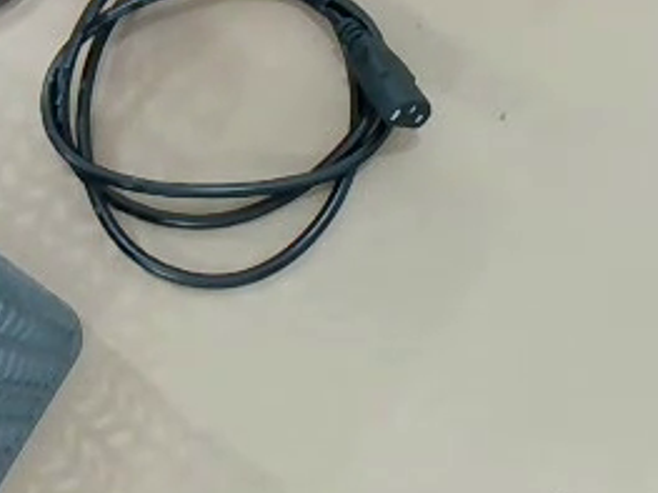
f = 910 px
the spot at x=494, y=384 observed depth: 39.3 centimetres
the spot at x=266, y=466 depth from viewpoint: 38.9 centimetres
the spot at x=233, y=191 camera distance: 39.1 centimetres
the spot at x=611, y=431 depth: 38.8 centimetres
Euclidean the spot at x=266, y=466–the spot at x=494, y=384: 10.7 centimetres
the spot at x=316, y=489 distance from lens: 38.6 centimetres
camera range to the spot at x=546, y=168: 41.1 centimetres
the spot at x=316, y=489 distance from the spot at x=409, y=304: 9.1 centimetres
